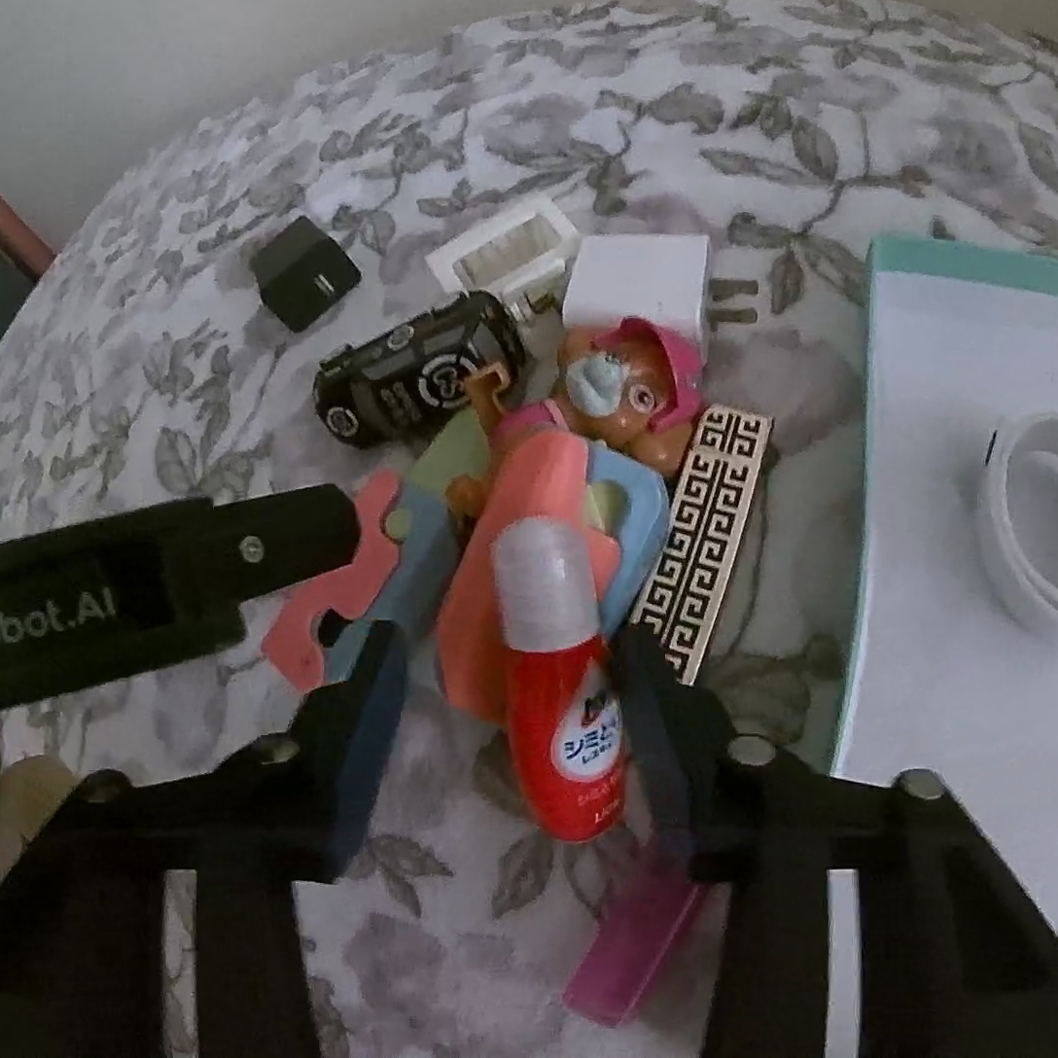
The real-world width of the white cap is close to 19 millimetres.
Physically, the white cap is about 26 millimetres in length.
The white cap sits 111 millimetres from the camera.
